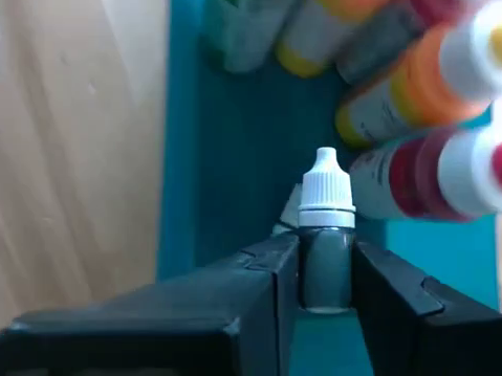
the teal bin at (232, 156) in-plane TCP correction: left by 4.4 cm; up by 1.0 cm
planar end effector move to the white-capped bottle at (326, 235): left by 0.2 cm; up by 1.0 cm
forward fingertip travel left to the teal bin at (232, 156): 7.4 cm
